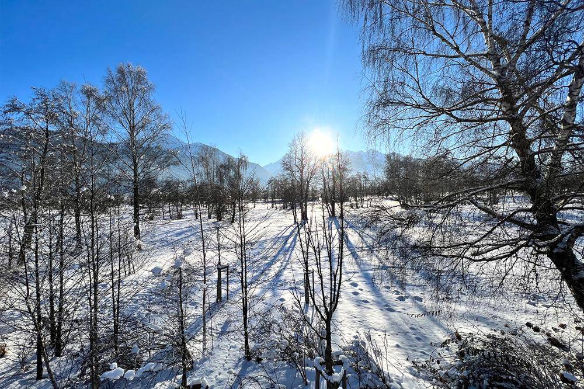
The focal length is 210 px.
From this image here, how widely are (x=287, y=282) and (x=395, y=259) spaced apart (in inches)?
213

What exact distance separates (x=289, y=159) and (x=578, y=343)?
18.1 m

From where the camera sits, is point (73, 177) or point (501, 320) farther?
point (501, 320)

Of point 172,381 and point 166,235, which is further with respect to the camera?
point 166,235

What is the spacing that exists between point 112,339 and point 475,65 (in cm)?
821

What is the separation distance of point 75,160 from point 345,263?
31.5 feet

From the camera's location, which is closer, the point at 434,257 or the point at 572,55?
the point at 572,55

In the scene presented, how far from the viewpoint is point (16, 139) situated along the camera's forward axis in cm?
420

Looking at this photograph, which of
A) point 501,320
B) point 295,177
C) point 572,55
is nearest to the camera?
point 572,55

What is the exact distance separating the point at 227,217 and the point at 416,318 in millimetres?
6145

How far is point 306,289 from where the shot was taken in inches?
203

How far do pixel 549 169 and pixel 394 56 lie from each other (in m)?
2.65

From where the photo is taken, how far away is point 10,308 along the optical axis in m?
3.02

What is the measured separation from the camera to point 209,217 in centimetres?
2295

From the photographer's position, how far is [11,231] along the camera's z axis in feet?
11.5

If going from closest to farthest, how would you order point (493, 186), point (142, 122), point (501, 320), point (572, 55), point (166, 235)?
1. point (572, 55)
2. point (493, 186)
3. point (501, 320)
4. point (142, 122)
5. point (166, 235)

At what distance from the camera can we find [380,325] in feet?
16.8

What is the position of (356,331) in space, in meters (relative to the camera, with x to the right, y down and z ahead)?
(1.51, 3.20, 4.87)

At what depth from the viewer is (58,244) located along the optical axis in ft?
12.4

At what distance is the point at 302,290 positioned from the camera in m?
7.62

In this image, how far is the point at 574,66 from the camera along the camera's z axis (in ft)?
6.21

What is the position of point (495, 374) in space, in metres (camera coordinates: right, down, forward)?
(2.86, 2.53, 2.93)

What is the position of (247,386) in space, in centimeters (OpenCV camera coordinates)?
(-77, 335, 363)
